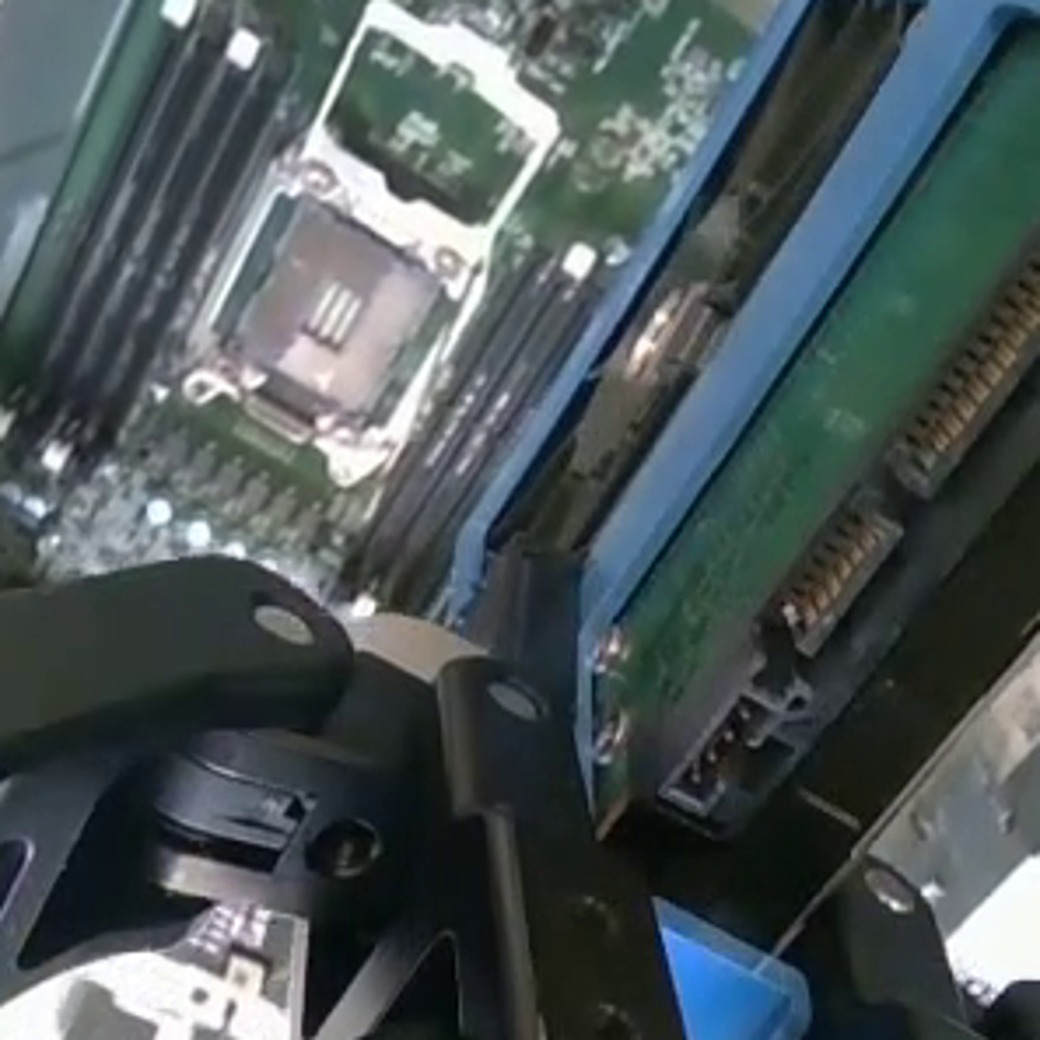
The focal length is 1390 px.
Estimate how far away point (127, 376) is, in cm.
47.3
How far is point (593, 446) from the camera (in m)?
0.182
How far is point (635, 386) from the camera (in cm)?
17.8
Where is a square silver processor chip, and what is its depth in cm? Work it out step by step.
Position in the image: (337, 309)
Edge pixels: (287, 411), (377, 236)
Span in pixels = √((377 − 287)² + (411 − 236)²) = 197 px
Real span ≈ 6.7 cm
Depth = focal length × real span ÷ span in pixels = 1390 × 6.7 ÷ 197 = 47.3 cm
